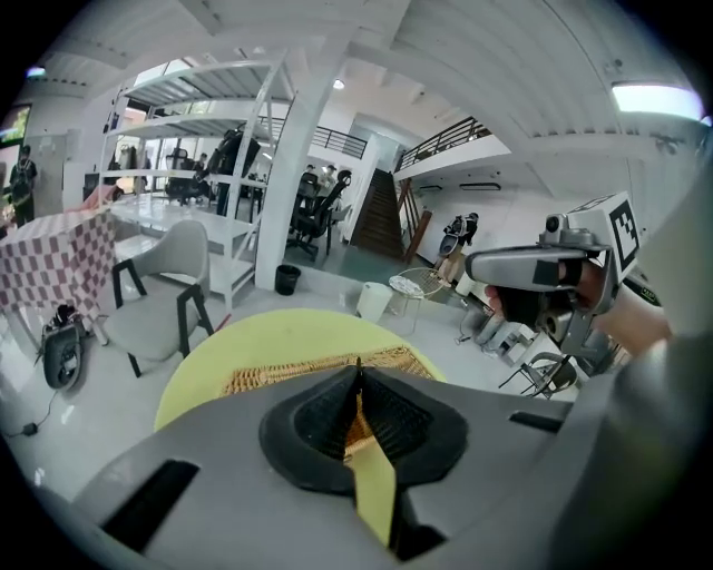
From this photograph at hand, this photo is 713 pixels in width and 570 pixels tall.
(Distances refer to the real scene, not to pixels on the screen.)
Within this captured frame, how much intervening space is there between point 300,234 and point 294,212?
0.38 metres

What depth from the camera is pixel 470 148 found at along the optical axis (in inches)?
87.16

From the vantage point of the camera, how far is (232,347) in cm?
29.3

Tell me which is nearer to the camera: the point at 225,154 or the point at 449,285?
the point at 225,154

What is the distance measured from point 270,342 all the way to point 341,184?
1.86 meters

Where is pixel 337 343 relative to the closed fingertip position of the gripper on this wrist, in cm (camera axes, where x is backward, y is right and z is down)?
(-31.9, -6.4, 10.2)

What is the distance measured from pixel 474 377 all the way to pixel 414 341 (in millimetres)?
782

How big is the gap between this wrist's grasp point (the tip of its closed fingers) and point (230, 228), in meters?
1.31

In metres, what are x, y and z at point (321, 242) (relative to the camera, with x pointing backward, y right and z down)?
(-2.833, -0.639, -0.743)

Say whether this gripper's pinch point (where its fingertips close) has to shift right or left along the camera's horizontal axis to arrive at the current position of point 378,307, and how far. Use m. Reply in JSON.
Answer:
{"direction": "right", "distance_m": 0.194}

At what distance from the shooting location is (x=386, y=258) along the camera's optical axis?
3315mm

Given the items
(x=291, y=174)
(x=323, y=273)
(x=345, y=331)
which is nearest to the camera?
(x=345, y=331)

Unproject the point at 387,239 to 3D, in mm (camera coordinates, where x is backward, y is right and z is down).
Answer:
(-4096, 723, -1127)

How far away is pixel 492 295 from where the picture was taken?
159mm

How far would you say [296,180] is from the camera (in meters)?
1.36

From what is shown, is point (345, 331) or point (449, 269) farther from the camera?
point (449, 269)

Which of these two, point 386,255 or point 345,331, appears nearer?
point 345,331

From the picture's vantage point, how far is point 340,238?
3.60 metres

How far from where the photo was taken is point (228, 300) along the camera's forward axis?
3.942 feet

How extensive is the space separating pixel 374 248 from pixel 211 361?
11.777 feet

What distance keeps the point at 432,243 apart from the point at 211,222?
17.267 feet

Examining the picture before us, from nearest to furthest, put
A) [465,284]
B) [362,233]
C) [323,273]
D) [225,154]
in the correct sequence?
[225,154]
[323,273]
[465,284]
[362,233]

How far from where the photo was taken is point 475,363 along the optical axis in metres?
1.70

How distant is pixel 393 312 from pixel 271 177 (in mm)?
1994

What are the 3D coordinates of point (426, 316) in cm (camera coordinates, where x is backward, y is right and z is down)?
(-226.6, 96.1, 45.3)

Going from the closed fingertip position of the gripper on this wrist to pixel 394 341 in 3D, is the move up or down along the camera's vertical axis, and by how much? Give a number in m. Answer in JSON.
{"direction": "down", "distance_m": 0.119}

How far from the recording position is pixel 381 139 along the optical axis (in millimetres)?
5399
